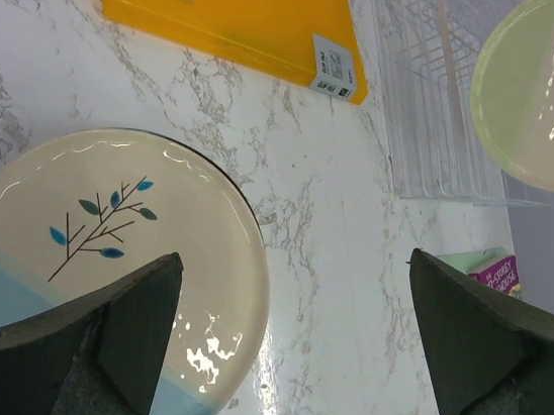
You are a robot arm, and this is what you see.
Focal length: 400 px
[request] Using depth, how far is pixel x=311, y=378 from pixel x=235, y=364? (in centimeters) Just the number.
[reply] 13.2
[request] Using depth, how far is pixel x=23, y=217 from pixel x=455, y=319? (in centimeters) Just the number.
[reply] 22.7
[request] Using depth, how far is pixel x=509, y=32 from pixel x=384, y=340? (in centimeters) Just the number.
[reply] 36.8
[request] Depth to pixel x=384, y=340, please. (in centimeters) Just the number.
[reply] 47.5
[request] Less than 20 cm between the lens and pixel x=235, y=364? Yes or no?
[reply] No
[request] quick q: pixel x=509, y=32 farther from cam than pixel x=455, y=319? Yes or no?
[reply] Yes
